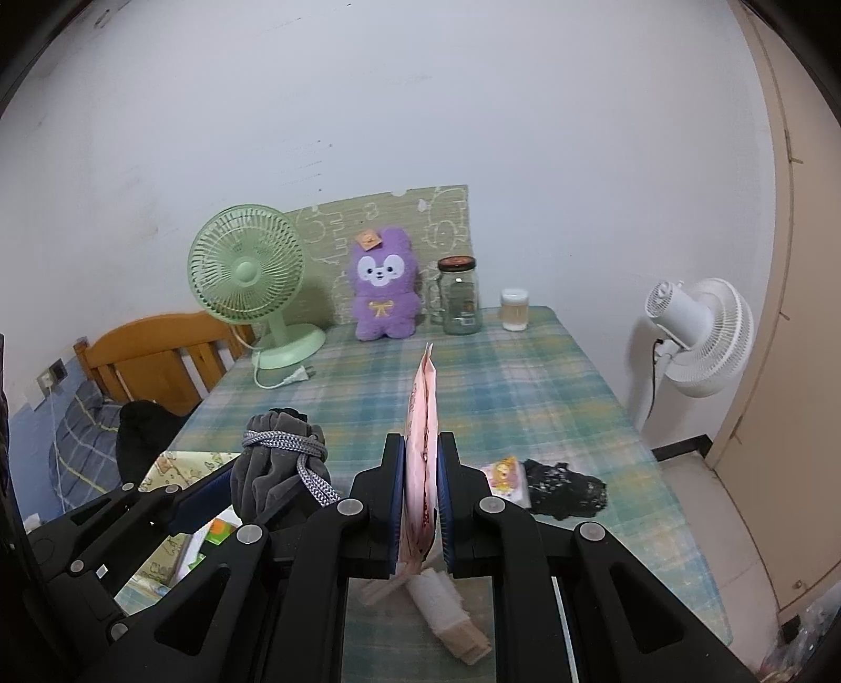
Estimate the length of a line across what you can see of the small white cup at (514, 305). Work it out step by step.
True span ≈ 8.3 cm
Endpoints: (514, 288), (514, 331)
Apparent span = 331 - 288 = 43 px
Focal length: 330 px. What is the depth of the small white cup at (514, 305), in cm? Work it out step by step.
Distance = focal length · true span / apparent span = 330 · 8.3 / 43 = 63.7 cm
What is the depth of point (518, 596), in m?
0.048
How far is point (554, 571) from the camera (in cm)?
6.3
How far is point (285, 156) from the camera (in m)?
0.545
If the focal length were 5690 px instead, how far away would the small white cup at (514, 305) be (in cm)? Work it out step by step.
Distance = focal length · true span / apparent span = 5690 · 8.3 / 43 = 1098.3 cm
